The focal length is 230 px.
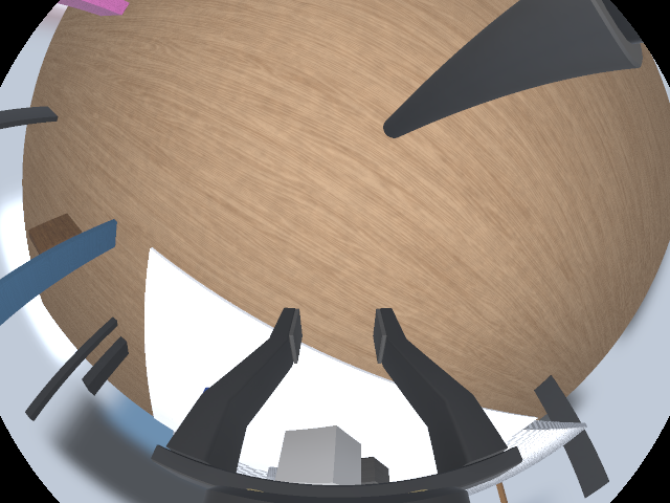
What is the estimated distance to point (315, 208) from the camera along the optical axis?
1.014 m

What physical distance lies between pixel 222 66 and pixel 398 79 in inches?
32.17

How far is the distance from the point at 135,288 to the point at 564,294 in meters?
3.262

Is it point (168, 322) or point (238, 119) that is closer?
point (168, 322)

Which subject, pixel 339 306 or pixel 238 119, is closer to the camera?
pixel 238 119

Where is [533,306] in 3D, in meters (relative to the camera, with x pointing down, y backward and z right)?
(0.381, -1.163, 1.375)

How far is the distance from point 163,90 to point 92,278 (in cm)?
184.3

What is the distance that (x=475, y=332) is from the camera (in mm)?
1248

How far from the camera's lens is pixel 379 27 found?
0.675 meters

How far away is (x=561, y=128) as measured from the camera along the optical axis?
0.729 metres

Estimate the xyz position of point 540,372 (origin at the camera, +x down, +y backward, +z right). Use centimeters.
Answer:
(123.2, -146.7, 209.7)

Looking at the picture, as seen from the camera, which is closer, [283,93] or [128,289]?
[283,93]

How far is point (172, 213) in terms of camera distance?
1.053 meters

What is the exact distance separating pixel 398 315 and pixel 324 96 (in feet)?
3.754

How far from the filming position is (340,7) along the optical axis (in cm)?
63.7

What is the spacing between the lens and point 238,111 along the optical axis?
2.808 feet

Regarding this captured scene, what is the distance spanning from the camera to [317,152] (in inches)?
36.29
